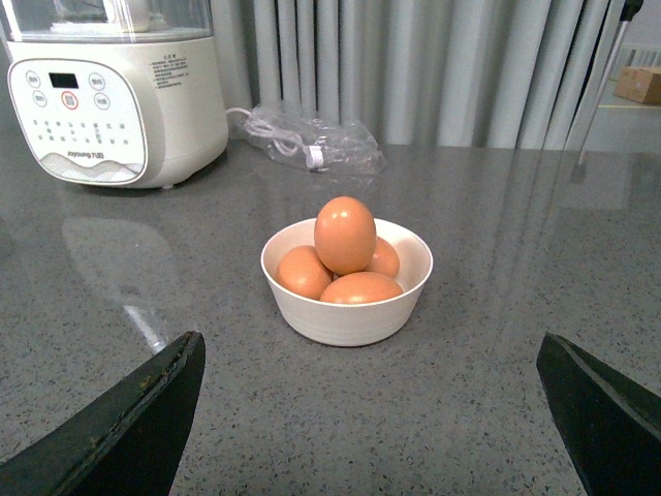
> Can you see the brown egg? Yes or no?
Yes
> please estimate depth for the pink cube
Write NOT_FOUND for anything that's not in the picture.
NOT_FOUND
> At which pixel can you see the white bowl, and how far away, in mm? Write NOT_FOUND for anything that's not in the picture.
<347, 321>, 248 millimeters
